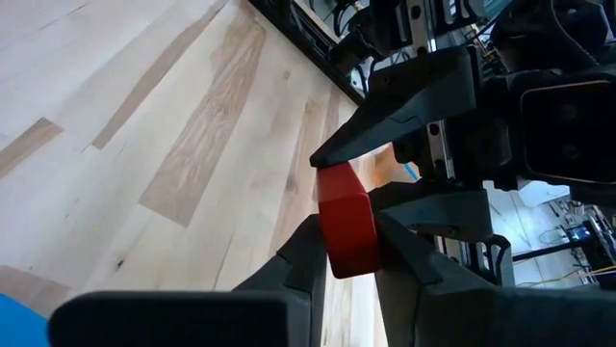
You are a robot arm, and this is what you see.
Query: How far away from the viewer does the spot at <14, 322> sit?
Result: 16.7cm
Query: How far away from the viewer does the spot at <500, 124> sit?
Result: 15.5cm
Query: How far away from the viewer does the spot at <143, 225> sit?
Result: 25.0cm
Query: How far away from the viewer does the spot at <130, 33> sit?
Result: 32.0cm
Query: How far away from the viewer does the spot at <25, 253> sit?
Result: 19.3cm
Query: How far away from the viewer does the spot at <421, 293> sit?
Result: 6.4cm
